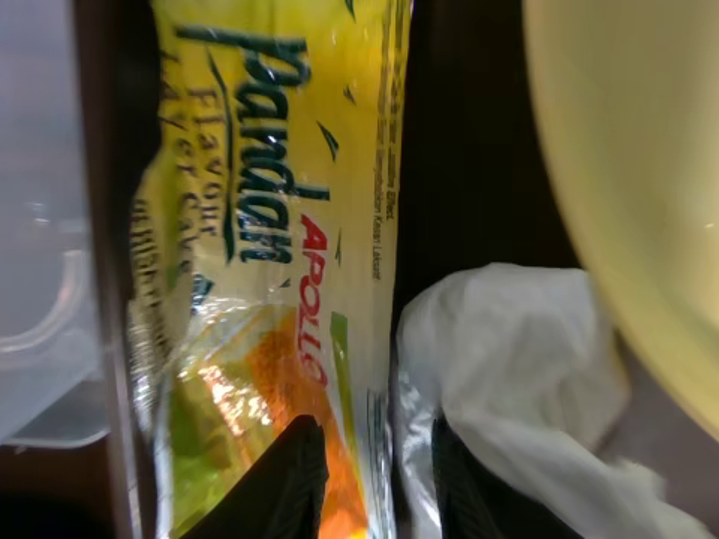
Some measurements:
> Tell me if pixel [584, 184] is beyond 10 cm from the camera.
nope
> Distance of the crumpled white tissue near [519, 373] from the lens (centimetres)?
9.0 cm
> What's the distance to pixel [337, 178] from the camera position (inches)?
3.4 in
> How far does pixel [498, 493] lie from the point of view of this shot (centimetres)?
6.2 cm
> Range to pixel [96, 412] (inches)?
4.2 in
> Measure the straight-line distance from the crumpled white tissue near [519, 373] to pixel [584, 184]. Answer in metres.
0.036 m
